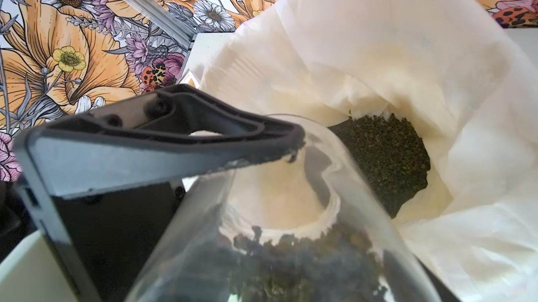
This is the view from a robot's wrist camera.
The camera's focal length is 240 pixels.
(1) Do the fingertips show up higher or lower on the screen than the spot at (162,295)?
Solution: In the frame, the fingertips appear higher than the spot at (162,295).
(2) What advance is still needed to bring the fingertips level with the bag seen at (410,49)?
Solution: Approximately 20.6cm.
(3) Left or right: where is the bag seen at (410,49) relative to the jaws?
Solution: The bag seen at (410,49)? right.
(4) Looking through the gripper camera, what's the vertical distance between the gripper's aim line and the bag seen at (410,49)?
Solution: Jog 3.3cm up.
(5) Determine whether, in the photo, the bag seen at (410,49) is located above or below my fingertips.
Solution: The bag seen at (410,49) appears above the fingertips in the photo.
